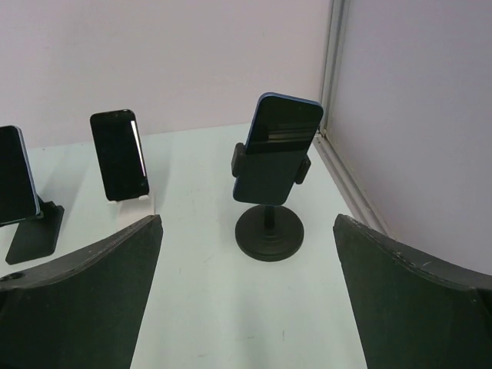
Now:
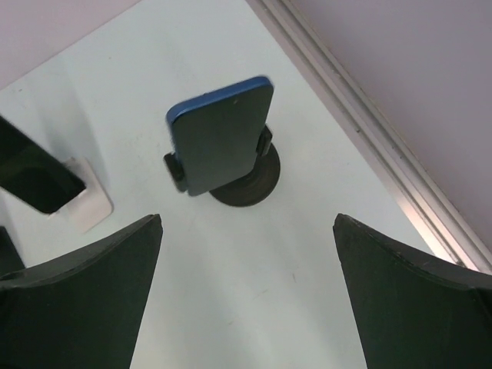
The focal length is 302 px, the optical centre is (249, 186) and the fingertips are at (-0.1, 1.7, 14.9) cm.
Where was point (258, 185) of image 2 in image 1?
[278, 245]
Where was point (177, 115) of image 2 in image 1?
[265, 96]
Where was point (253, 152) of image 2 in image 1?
[291, 180]
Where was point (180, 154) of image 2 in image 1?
[250, 141]
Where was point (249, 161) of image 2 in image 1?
[286, 187]
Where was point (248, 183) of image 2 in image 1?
[271, 239]
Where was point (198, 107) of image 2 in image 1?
[278, 97]
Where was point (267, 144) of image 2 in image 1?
[304, 173]
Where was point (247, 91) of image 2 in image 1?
[309, 104]
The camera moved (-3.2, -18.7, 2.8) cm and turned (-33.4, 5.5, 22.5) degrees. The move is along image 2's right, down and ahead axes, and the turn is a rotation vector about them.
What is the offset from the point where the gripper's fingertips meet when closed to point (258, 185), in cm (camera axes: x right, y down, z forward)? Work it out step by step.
Same point in image 1: (278, 245)
Lens distortion: small
Corrected for the turn = (278, 245) rotated by (33.4, -5.5, -22.5) degrees = (235, 56)
Disparity in y = 56 − 185 = -129 px
Pixels from centre = 56 − 186 = -130 px
Depth = (focal length × move down − pixels from centre × move ahead) / disparity = (302 × (-18.7) − (-130) × 2.8) / (-129) = (-5647.4 − (-364)) / (-129) = -5283.4 / (-129) = 41.0 cm
Right of the camera = (x − centre x) × depth / focal length = (258 − 249) × 41.0 / 302 = 1.2 cm
Down from the camera = (y − centre y) × depth / focal length = (185 − 186) × 41.0 / 302 = -0.1 cm
From the fingertips = (right, down, depth) − fingertips = (1.2, -0.1, 41.0) − (-0.1, 1.7, 14.9) = (1.3, -1.8, 26.1) cm
Would the fingertips close on that exact spot? no
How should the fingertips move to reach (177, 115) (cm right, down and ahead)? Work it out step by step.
Same point in image 1: (265, 96)
Lens distortion: small
Corrected for the turn = (265, 96) rotated by (33.4, -5.5, -22.5) degrees = (136, -161)
Disparity in y = -161 − 115 = -276 px
Pixels from centre = -161 − 186 = -347 px
Depth = (focal length × move down − pixels from centre × move ahead) / disparity = (302 × (-18.7) − (-347) × 2.8) / (-276) = (-5647.4 − (-971.6)) / (-276) = -4675.8 / (-276) = 16.9 cm
Right of the camera = (x − centre x) × depth / focal length = (177 − 249) × 16.9 / 302 = -4.0 cm
Down from the camera = (y − centre y) × depth / focal length = (115 − 186) × 16.9 / 302 = -4.0 cm
From the fingertips = (right, down, depth) − fingertips = (-4.0, -4.0, 16.9) − (-0.1, 1.7, 14.9) = (-3.9, -5.7, 2.0) cm
Would the fingertips close on that exact spot? no
